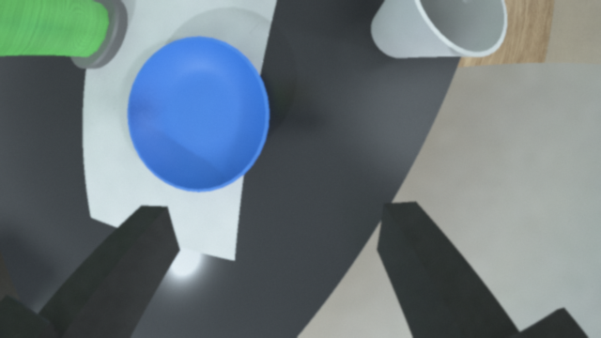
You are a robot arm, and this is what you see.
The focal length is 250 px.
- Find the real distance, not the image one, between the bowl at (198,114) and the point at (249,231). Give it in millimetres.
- 137 mm
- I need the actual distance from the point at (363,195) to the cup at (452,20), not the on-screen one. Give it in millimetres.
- 193 mm
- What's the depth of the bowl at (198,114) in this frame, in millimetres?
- 224 mm
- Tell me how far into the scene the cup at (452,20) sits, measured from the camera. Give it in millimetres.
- 152 mm
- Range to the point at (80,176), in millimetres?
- 245 mm
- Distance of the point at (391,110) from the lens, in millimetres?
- 231 mm
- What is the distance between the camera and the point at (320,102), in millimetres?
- 229 mm
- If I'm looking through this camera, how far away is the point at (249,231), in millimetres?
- 268 mm
